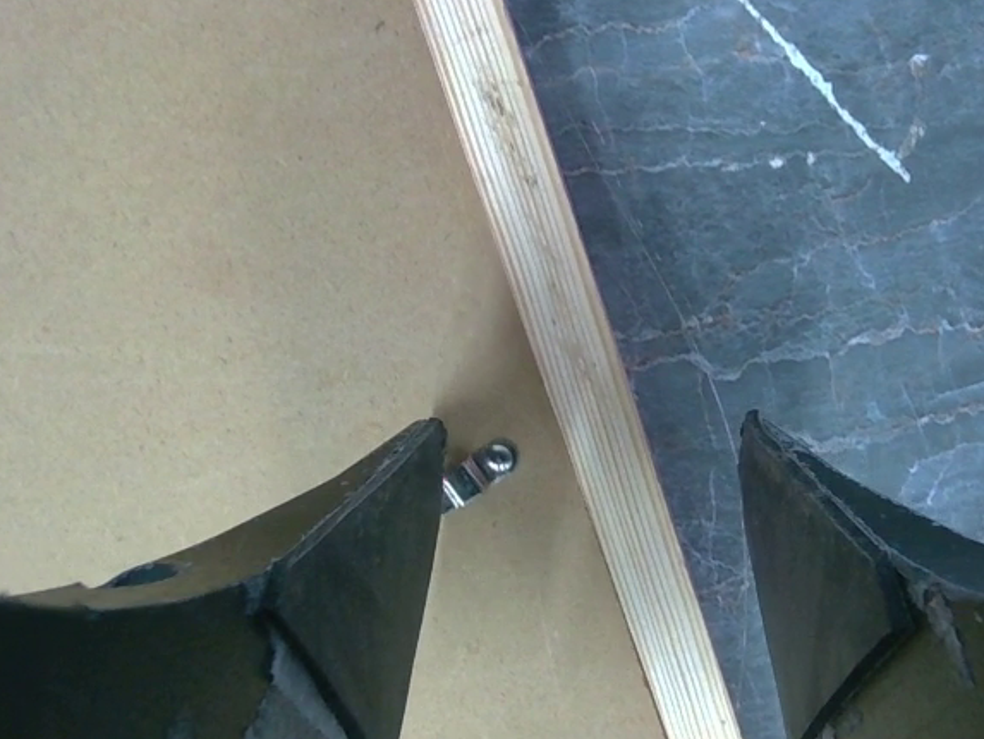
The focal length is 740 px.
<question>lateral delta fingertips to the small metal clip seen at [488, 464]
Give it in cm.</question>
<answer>left: 2.2 centimeters</answer>
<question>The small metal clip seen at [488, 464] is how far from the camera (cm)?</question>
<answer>15.8 centimeters</answer>
